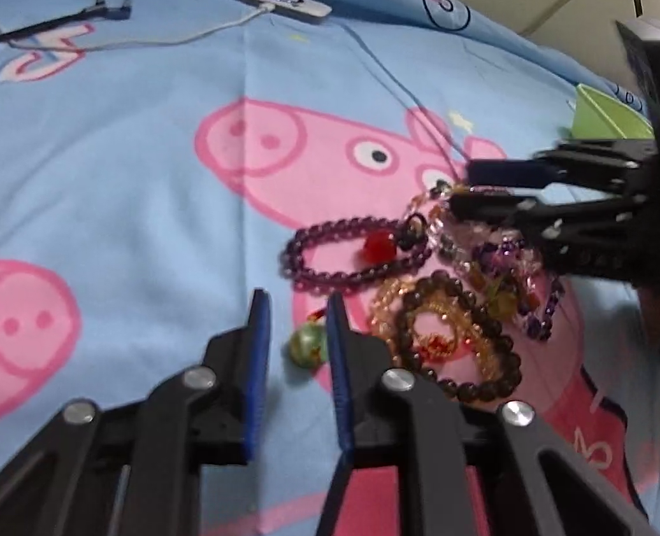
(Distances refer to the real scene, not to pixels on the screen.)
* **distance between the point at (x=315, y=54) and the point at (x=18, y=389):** 302 mm
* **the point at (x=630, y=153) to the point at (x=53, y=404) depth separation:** 69 mm
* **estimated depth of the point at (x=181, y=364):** 131 mm
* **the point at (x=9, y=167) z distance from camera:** 146 mm
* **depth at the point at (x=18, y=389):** 102 mm
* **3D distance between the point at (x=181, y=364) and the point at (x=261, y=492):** 54 mm
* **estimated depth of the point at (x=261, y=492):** 116 mm
